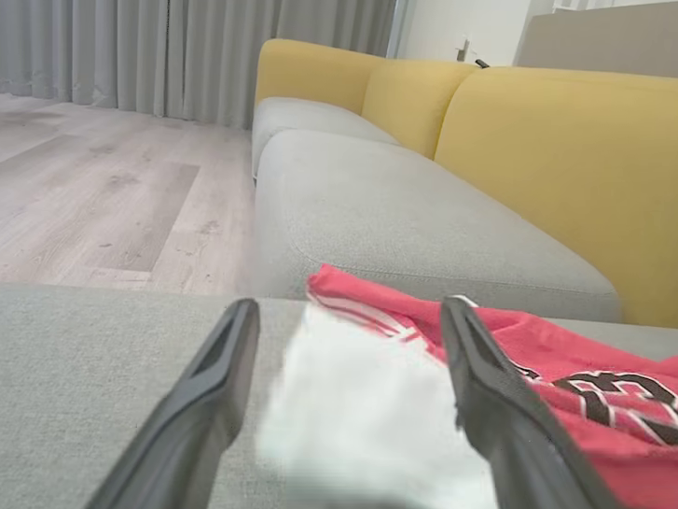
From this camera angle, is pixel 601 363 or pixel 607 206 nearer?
pixel 601 363

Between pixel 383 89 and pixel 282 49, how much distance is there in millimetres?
813

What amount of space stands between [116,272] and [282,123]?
86.7cm

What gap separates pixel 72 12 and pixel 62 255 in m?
2.61

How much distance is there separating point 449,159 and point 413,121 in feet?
1.27

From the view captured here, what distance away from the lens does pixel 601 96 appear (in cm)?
92.8

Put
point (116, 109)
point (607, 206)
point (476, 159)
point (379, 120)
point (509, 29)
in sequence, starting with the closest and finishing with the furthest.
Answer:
point (607, 206), point (476, 159), point (509, 29), point (379, 120), point (116, 109)

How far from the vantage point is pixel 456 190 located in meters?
1.04

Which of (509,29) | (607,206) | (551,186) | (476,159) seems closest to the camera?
(607,206)

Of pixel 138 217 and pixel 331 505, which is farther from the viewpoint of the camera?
pixel 138 217

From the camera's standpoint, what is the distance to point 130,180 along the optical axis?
1823mm

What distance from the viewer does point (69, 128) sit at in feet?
8.10

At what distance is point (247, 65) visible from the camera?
3310 mm

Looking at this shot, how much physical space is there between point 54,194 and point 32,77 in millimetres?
2142

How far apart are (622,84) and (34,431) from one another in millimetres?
1080

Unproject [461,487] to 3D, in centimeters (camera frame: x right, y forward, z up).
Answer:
(6.2, 22.4, -11.8)

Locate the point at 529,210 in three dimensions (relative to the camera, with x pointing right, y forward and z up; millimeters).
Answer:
(444, 1062, 102)

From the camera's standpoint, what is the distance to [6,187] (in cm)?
153.9

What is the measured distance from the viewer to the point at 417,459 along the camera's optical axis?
9.15 inches

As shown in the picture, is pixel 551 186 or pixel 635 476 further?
pixel 551 186

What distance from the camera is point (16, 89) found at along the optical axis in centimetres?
310.5

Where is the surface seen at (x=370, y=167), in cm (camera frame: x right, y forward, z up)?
(7.5, 108.1, 20.3)

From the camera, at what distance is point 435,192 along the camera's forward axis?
3.149 ft
